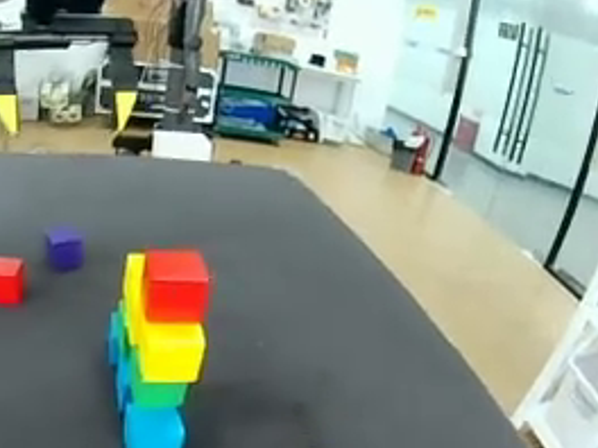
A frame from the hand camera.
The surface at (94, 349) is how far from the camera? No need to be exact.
0.3 m.
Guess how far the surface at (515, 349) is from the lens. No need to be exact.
2.2 m.
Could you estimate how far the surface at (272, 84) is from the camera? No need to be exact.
4.6 m.
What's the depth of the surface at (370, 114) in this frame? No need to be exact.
5.2 m.
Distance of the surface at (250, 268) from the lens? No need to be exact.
0.5 m.
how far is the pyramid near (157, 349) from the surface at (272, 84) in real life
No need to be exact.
4.6 m.
